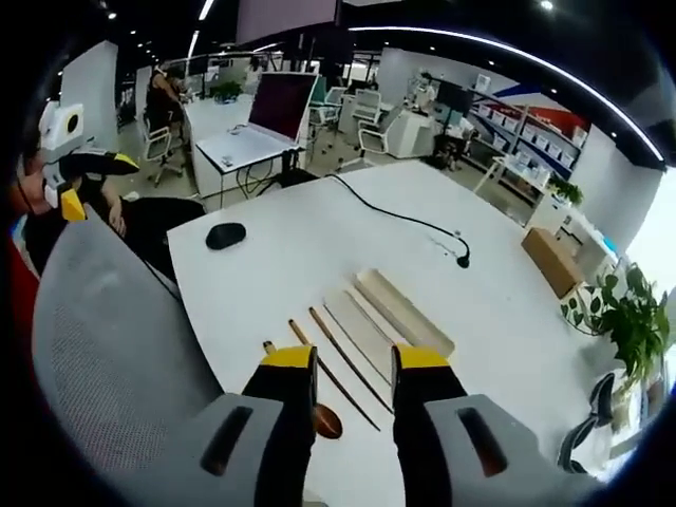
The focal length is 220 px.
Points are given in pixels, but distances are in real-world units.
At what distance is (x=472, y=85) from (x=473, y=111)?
896 mm

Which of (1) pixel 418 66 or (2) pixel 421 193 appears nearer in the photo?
(2) pixel 421 193

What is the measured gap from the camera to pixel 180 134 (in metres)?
2.594

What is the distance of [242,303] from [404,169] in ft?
2.972

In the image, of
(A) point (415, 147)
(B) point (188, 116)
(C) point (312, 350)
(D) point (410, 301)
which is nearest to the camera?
(C) point (312, 350)

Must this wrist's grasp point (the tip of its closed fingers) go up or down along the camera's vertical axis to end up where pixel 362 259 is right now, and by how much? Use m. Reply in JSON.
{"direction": "up", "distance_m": 0.028}

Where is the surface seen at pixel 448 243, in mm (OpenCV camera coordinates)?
(291, -10, 613)

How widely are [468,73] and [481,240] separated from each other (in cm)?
644.1

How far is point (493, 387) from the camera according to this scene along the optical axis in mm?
302

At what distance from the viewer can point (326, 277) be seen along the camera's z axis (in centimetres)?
44.9

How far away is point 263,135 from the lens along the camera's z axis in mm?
701

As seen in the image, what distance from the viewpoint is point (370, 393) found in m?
0.290

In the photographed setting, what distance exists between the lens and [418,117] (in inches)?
132.31

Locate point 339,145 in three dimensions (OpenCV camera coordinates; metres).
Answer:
(-0.158, -1.691, 3.449)

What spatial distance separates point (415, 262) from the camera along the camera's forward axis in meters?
0.527

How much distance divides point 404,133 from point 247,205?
3512 mm

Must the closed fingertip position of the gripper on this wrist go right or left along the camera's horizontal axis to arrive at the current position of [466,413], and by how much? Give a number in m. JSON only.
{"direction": "right", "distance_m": 0.025}

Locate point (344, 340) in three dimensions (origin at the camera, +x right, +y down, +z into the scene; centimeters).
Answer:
(-0.7, 15.8, 35.4)

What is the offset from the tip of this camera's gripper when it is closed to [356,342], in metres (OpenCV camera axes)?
(0.001, 0.106, 0.225)

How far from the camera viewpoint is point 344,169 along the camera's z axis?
2711 mm

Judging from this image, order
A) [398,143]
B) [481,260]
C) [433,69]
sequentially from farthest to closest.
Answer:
[433,69]
[398,143]
[481,260]

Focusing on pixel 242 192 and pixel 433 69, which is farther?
pixel 433 69

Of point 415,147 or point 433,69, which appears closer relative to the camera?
point 415,147

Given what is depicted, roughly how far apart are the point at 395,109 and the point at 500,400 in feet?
10.143

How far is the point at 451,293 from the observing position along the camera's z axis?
0.469m

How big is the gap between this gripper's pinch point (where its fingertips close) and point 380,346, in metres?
0.257

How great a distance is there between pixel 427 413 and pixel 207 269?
47.4 cm
